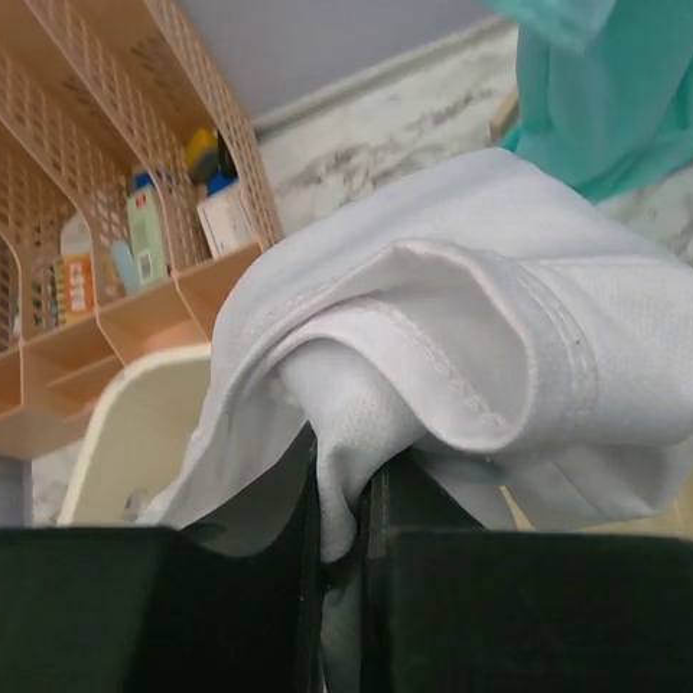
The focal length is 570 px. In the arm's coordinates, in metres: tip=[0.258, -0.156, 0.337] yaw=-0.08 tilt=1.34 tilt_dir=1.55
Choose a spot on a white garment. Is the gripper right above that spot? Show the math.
White garment: at (467, 316)
Where the gripper would land: (356, 424)
Error right in the image: about 0.034 m
Error up in the image: about 0.000 m
Image right, in the arm's axes = (cos(yaw), sin(yaw)) = (cos(-0.08), sin(-0.08)) = (0.997, -0.080)
Image up, in the arm's axes = (-sin(yaw), cos(yaw)) = (0.080, 0.997)
Move = error right * image right + error up * image up = 0.034 * (0.997, -0.080) + 0.000 * (0.080, 0.997) = (0.034, -0.003) m
New position = tip + move = (0.258, -0.156) + (0.034, -0.003) = (0.292, -0.159) m
Length of the move = sqrt(0.034^2 + (-0.003)^2) = 0.034 m
Lined up (within 0.02 m)? 0.034 >= 0.02, so no
